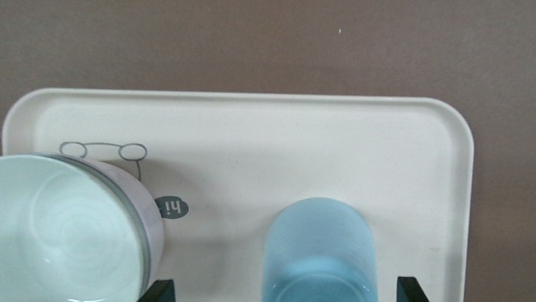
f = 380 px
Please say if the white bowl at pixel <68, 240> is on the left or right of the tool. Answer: left
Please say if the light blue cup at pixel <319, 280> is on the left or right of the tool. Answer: right
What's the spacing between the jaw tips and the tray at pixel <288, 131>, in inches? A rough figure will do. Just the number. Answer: 4
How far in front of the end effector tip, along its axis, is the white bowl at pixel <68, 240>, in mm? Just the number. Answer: 76
